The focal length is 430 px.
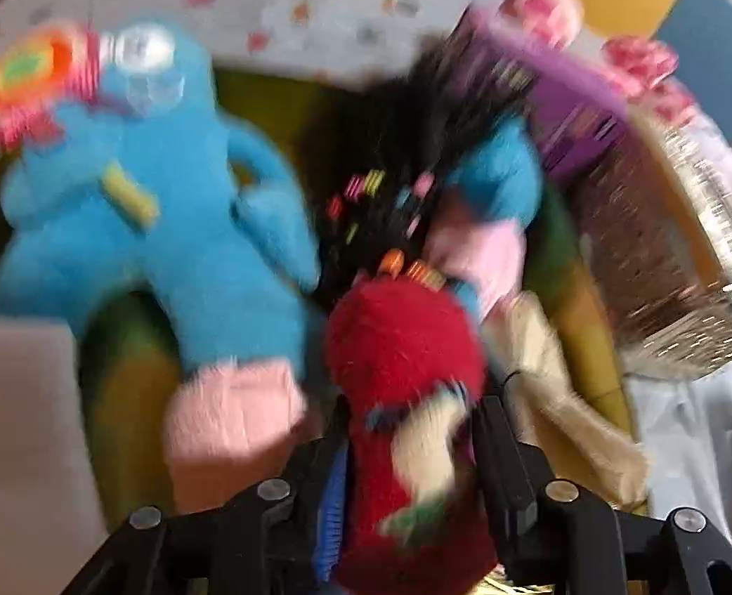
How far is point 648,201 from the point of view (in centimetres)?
20.8

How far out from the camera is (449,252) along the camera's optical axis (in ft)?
0.56

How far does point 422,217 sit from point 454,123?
4.8 cm

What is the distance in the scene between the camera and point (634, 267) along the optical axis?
21.1 cm

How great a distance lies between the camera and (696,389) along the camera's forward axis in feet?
0.85

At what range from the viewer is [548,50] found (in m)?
0.22

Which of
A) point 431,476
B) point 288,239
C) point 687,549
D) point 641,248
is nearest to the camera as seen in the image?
point 687,549

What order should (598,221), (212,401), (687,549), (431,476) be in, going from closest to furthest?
(687,549) < (431,476) < (212,401) < (598,221)

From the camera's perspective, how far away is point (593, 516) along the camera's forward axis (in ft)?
0.20

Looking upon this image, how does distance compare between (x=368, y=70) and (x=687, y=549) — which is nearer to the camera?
(x=687, y=549)

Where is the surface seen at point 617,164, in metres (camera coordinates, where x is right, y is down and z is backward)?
(0.159, -0.087, -0.233)

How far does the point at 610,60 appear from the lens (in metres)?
0.31

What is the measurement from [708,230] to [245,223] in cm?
22.4

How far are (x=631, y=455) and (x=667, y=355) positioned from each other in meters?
0.13

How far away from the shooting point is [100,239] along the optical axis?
0.12 metres

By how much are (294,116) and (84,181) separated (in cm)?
14.0

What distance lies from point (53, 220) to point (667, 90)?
38.7 cm

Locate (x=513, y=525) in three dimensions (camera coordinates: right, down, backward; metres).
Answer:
(0.025, 0.041, -0.065)

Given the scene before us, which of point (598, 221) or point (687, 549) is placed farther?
point (598, 221)

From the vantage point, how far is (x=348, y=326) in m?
0.12

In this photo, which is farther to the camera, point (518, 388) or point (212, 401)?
point (518, 388)

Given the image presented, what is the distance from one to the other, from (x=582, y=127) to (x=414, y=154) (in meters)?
0.13

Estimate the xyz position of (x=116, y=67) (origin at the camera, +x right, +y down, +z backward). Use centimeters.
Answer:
(-10.2, -8.9, -13.2)
